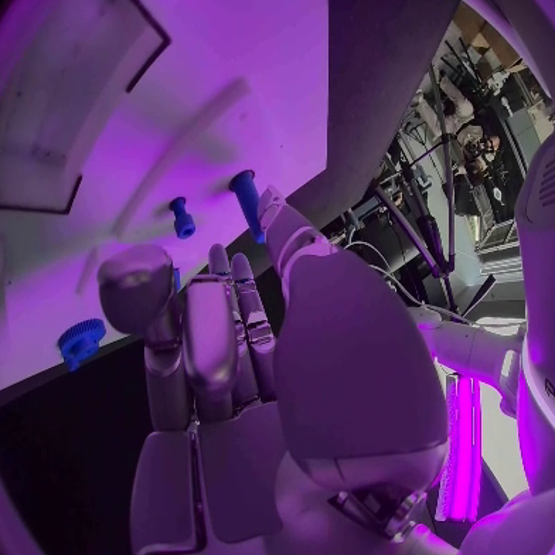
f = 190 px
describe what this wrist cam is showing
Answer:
A robot hand reaches toward a purple-lit white surface with a few blue plastic parts on it, with a cluttered workspace and a person in the background.
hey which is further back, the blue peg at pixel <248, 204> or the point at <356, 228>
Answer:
the point at <356, 228>
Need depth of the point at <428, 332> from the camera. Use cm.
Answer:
35.3 centimeters
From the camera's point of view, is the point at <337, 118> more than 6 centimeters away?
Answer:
yep
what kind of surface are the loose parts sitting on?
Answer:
flat white tabletop under purple light
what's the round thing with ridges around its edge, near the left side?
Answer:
a blue gear
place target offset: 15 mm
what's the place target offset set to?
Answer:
The place target offset is 15 mm.
